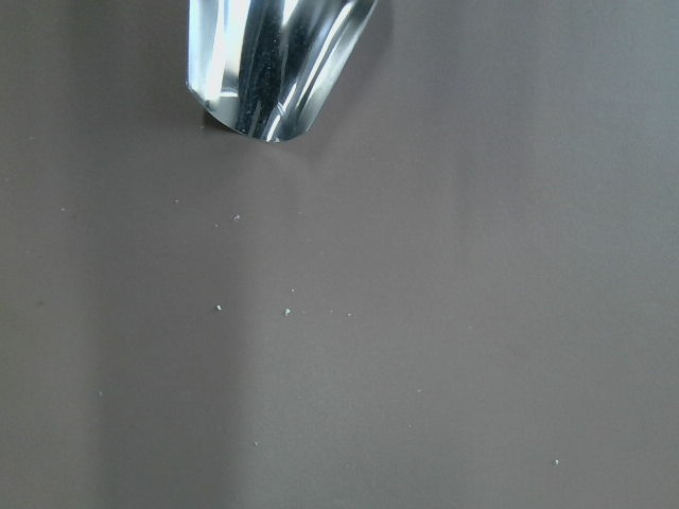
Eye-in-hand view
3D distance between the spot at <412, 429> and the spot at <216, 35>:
25 cm.
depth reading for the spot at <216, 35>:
25 cm.
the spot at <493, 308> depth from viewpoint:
29 cm.
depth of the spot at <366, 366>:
29 cm.
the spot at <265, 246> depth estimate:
29 cm.
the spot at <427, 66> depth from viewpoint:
27 cm.
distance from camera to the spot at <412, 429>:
30 cm.
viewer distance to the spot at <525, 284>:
29 cm.
